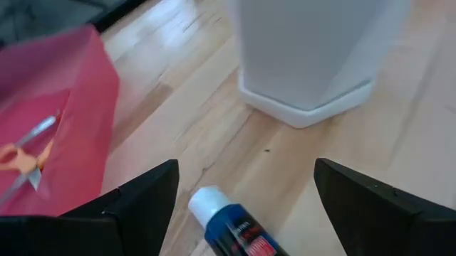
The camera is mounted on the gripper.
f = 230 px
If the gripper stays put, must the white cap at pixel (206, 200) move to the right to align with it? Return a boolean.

True

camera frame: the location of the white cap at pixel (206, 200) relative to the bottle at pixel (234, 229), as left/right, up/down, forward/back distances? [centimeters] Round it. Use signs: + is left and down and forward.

(2, -1, 2)

